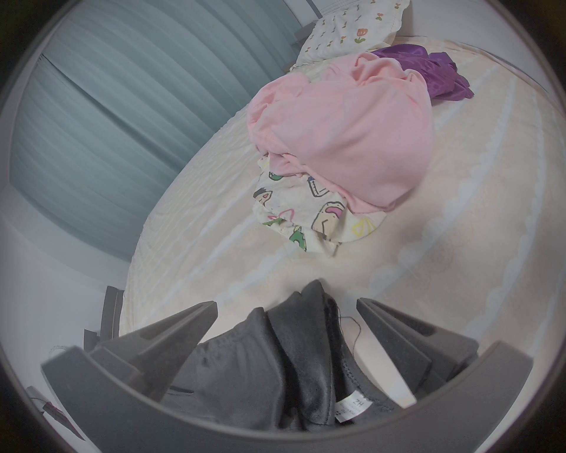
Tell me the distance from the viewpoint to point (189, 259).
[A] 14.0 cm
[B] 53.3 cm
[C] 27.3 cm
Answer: [C]
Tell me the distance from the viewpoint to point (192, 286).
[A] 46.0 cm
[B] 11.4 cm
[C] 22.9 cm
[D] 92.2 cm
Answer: [C]
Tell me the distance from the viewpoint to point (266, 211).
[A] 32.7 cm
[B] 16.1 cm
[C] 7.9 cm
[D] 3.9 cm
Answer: [B]
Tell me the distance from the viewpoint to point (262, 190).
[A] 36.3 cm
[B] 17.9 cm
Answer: [B]
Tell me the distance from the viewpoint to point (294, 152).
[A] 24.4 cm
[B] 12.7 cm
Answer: [B]
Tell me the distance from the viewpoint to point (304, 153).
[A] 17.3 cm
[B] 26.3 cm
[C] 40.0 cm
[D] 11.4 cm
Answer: [D]
